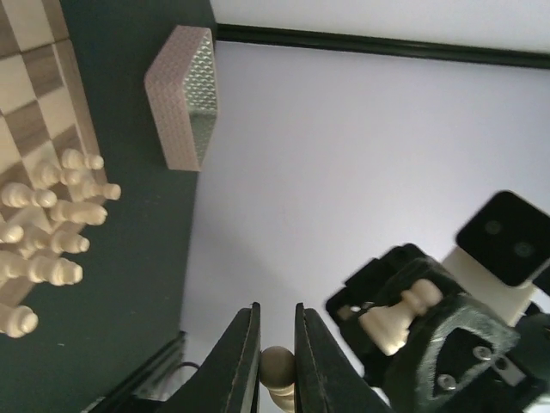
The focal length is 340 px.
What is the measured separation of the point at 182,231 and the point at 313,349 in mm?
636

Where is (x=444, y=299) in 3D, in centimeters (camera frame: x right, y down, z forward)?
(5.8, 3.2, 11.6)

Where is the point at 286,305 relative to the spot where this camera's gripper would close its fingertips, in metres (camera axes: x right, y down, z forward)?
(0.022, 0.187, 0.675)

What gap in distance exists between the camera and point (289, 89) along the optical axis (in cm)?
83.4

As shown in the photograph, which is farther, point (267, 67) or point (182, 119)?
point (267, 67)

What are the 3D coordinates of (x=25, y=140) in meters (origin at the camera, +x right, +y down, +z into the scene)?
(-0.165, -0.045, 0.219)

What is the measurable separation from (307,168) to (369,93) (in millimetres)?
246

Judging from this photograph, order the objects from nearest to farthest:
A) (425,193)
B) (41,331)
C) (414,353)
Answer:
(414,353)
(41,331)
(425,193)

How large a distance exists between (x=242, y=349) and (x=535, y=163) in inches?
39.04

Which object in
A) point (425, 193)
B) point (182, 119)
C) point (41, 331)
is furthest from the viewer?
point (425, 193)

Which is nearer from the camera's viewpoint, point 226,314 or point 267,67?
point 226,314

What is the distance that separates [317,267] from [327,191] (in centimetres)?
17.9

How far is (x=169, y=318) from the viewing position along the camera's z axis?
0.65 meters

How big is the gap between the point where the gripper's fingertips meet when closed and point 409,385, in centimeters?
7.6

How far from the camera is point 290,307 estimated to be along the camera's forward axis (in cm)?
77.0

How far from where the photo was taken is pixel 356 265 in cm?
78.2

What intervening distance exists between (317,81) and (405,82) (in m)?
0.22

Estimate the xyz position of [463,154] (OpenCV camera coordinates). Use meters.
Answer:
(0.455, -0.132, 0.813)

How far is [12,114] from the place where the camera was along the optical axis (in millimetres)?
207

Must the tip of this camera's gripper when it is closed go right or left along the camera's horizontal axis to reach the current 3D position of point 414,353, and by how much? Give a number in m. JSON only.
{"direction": "right", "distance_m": 0.050}

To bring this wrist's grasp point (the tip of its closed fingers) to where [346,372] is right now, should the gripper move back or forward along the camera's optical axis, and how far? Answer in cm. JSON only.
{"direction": "back", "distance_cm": 3.8}

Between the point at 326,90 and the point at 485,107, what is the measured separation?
15.56 inches

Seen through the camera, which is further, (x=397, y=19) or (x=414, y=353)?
(x=397, y=19)

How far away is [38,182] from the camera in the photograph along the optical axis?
0.767 ft

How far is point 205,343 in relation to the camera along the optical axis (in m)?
0.76

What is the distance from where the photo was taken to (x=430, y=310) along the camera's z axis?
4.55 inches

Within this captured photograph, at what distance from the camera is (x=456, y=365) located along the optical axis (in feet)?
0.50
